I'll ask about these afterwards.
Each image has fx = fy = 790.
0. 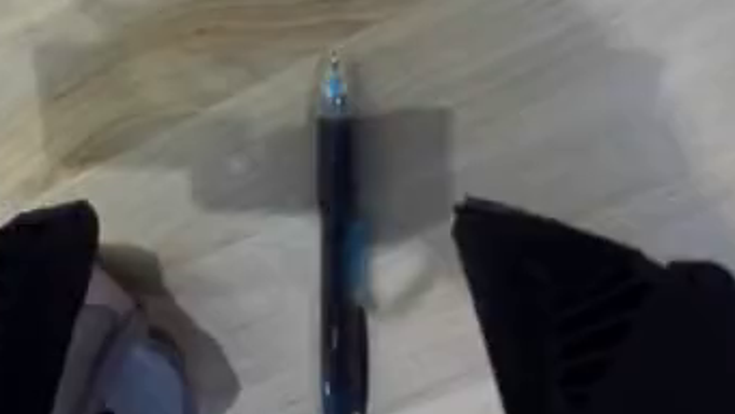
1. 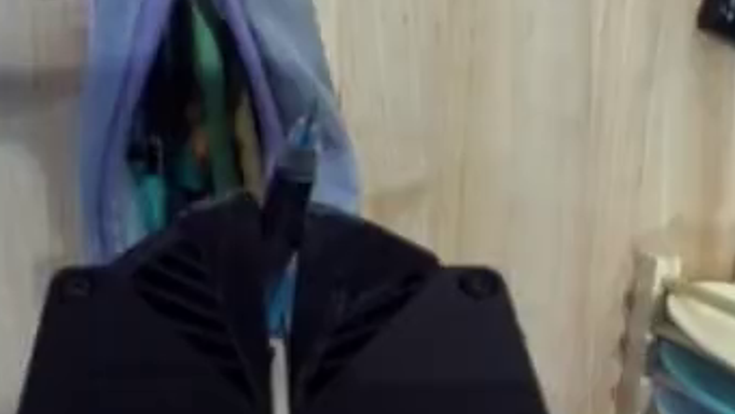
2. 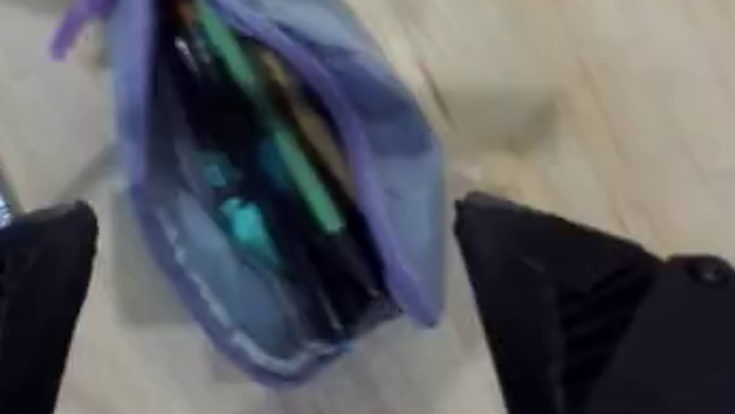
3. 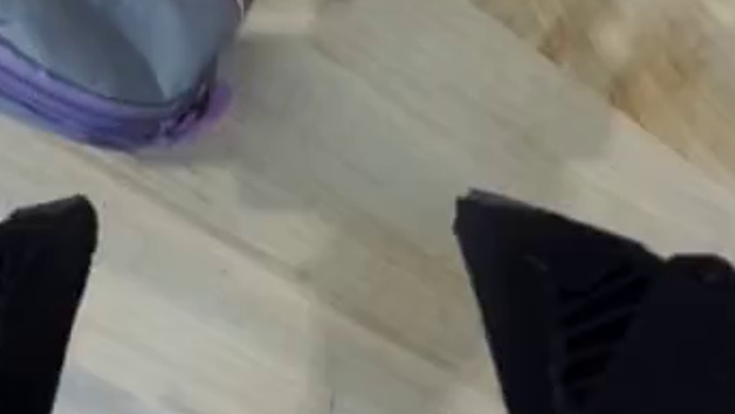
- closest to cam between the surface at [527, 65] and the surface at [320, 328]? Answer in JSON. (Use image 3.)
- {"estimate": "surface at [527, 65]"}
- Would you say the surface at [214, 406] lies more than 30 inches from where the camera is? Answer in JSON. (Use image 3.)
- {"estimate": false}
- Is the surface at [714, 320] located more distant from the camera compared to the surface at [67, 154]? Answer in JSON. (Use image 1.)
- {"estimate": true}
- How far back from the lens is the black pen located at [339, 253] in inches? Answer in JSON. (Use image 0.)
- {"estimate_in": 10.2}
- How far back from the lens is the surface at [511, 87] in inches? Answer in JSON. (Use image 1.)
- {"estimate_in": 15.9}
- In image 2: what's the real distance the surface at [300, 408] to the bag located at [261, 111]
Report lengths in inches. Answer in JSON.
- {"estimate_in": 6.0}
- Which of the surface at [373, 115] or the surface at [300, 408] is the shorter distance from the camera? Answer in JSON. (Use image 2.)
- {"estimate": "surface at [373, 115]"}
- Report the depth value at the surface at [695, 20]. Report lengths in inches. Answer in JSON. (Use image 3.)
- {"estimate_in": 11.8}
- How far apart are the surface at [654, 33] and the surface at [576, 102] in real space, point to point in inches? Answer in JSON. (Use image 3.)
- {"estimate_in": 1.4}
